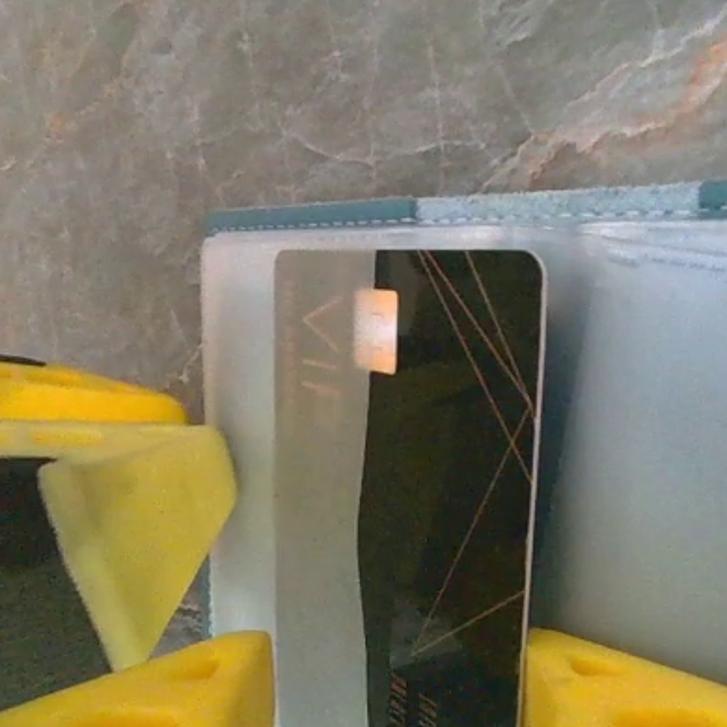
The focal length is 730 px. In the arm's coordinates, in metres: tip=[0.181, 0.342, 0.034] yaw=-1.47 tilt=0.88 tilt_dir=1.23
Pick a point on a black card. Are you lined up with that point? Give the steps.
Black card: pixel (450, 509)
Spot straight below the gripper: (419, 651)
Offset right in the image ≈ 0.006 m
Offset up in the image ≈ 0.020 m
Image right, in the arm's axes = (cos(yaw), sin(yaw)) = (cos(-1.47), sin(-1.47)) = (0.101, -0.995)
Image up, in the arm's axes = (-sin(yaw), cos(yaw)) = (0.995, 0.101)
Move = offset right × image right + offset up × image up = 0.006 × (0.101, -0.995) + 0.020 × (0.995, 0.101) = (0.021, -0.004) m
Goal = tip + move = (0.181, 0.342) + (0.021, -0.004) = (0.202, 0.338) m
Distance to move = √(0.021² + (-0.004)²) = 0.021 m
Lined up (within 0.02 m)? 0.021 ≥ 0.02, so no
